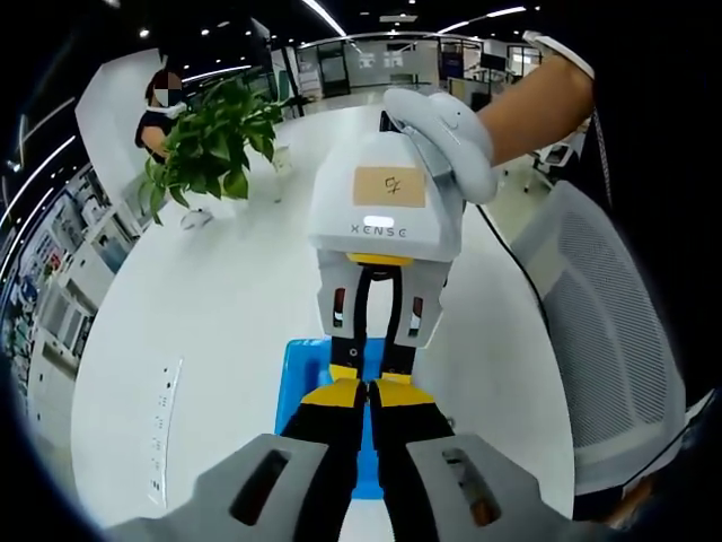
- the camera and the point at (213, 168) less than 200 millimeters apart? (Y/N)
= N
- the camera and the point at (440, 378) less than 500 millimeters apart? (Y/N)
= Y
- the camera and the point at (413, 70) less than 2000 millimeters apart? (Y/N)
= N
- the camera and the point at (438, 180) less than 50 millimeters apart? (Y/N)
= N
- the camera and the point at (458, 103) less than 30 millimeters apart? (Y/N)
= N
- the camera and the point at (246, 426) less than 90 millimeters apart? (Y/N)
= N
